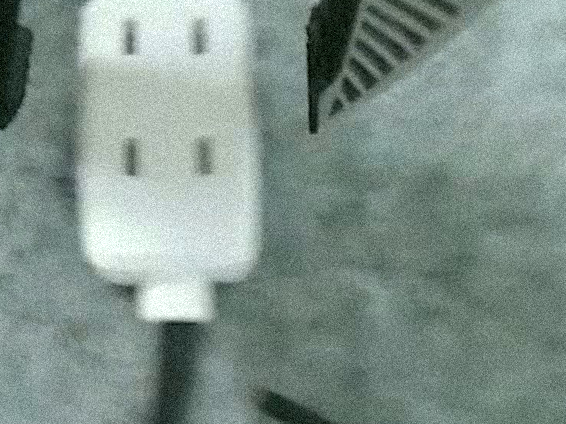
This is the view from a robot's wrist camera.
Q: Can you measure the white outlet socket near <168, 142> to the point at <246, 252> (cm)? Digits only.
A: 2.5
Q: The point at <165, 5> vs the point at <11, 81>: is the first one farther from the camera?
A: yes
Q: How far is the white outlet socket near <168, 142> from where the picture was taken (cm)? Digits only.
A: 12.4
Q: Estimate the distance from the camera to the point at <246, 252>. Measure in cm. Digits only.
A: 12.3
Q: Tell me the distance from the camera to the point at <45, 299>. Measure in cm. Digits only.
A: 13.4
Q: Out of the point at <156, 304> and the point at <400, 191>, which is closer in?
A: point at <156, 304>
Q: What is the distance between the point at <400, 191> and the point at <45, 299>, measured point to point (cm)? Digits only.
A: 7.8
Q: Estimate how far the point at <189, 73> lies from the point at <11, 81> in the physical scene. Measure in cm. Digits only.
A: 3.2
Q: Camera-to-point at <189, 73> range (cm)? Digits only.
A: 12.8
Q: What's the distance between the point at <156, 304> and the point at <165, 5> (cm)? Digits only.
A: 5.7
